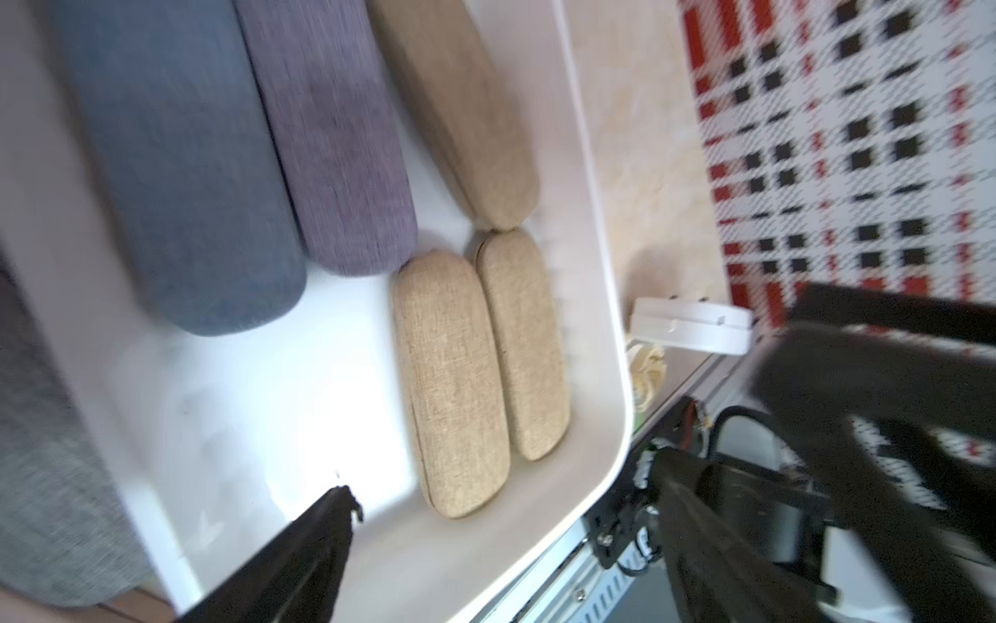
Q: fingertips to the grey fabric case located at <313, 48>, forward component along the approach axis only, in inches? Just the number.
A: 5.5
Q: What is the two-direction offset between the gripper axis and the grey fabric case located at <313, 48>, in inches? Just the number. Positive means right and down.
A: -3.6, -4.6
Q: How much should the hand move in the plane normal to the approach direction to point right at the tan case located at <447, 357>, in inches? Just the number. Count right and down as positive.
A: -1.3, 1.3
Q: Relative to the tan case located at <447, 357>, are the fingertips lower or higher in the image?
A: lower
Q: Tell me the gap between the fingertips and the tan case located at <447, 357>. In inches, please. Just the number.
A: 4.9
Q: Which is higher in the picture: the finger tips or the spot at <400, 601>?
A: the finger tips
